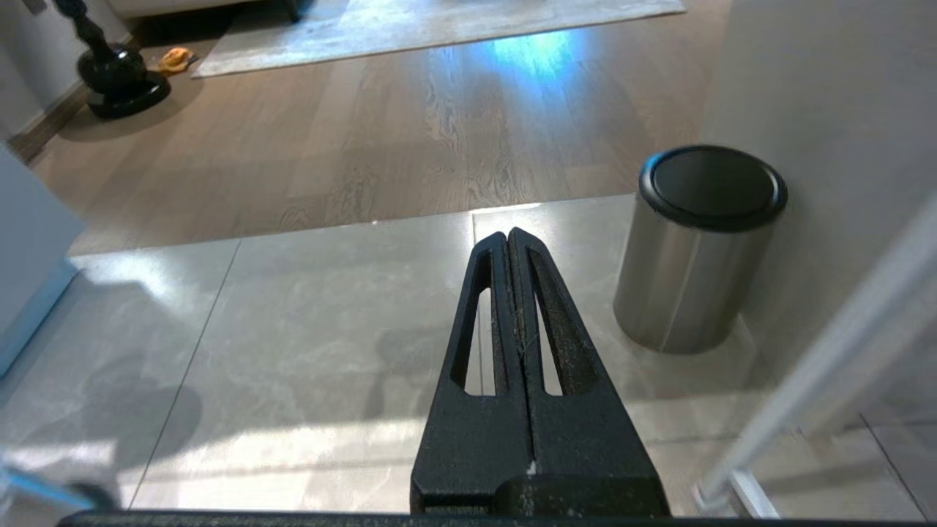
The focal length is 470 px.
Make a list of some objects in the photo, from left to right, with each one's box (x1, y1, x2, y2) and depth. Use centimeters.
1. white panel: [0, 146, 83, 335], 99.2 cm
2. black pedestal base: [87, 72, 171, 119], 169.0 cm
3. orange cloth: [159, 48, 193, 75], 187.8 cm
4. stainless steel trash can: [613, 145, 787, 354], 65.8 cm
5. white metal stand: [693, 195, 937, 517], 28.5 cm
6. white panel: [702, 0, 937, 376], 59.9 cm

